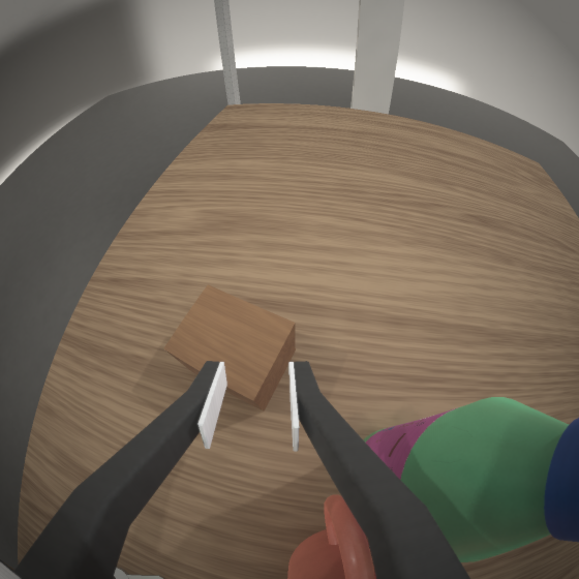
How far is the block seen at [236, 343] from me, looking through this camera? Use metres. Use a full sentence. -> The block seen at [236, 343] appears at a camera distance of 0.149 metres.
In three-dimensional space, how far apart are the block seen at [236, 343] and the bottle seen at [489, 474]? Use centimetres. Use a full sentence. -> Taking depth into account, the block seen at [236, 343] and the bottle seen at [489, 474] are 13.4 centimetres apart.
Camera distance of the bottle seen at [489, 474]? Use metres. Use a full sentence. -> Measured from the camera, the bottle seen at [489, 474] is 0.041 metres away.
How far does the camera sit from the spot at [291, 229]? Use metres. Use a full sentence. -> The camera is separated from the spot at [291, 229] by 0.264 metres.
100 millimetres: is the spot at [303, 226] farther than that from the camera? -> yes
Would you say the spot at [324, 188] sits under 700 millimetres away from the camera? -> yes
